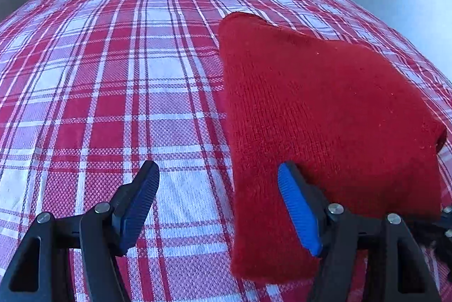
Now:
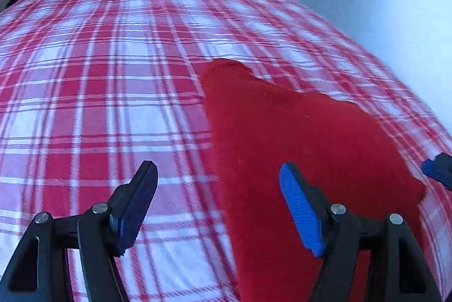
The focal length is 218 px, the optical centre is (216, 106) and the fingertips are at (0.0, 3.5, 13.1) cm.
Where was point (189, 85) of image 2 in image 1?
[208, 41]
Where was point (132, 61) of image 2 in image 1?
[153, 25]
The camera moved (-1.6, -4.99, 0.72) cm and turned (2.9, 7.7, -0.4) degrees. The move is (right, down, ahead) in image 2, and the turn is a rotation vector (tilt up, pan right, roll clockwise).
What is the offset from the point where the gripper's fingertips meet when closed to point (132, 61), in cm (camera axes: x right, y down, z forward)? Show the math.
Match in image 1: (153, 25)
Lens distortion: too large to triangulate
Depth ≈ 31.7 cm
Right of the camera ≈ -13.2 cm
Down from the camera ≈ -6.9 cm
From the fingertips = (right, down, depth) − fingertips = (-13.2, -6.9, 31.7) − (0.0, 3.5, 13.1) = (-13.2, -10.4, 18.6) cm
Is that point where the fingertips would close? no
